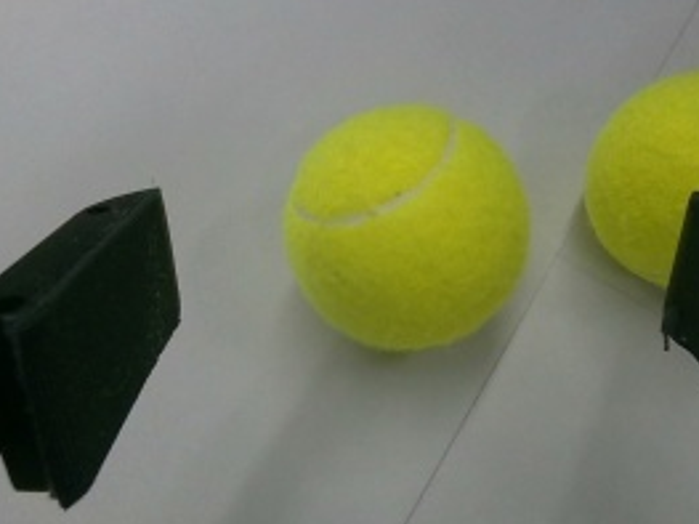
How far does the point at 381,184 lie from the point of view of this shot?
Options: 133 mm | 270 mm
133 mm

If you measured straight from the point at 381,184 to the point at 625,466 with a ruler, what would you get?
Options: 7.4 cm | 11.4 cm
11.4 cm

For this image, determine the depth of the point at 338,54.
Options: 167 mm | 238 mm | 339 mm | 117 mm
238 mm

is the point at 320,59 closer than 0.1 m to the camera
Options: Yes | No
No

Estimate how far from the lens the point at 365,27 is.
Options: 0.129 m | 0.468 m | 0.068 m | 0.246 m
0.246 m

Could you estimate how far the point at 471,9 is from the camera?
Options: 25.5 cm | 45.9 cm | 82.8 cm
25.5 cm

